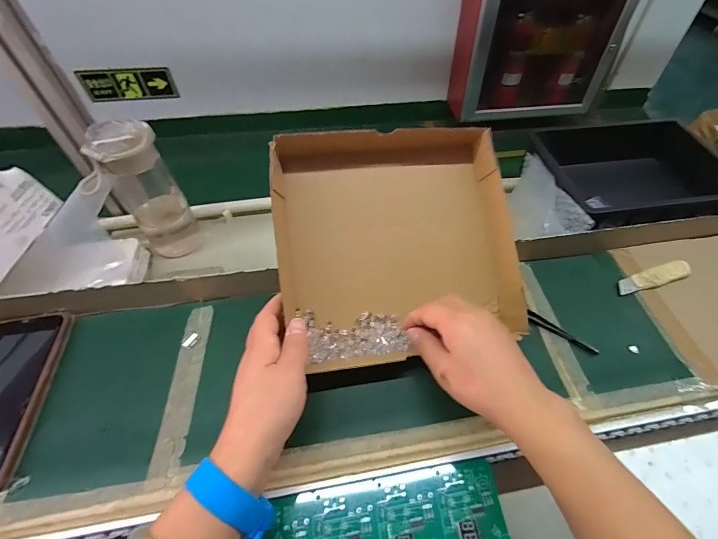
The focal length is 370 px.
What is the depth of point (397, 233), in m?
0.365
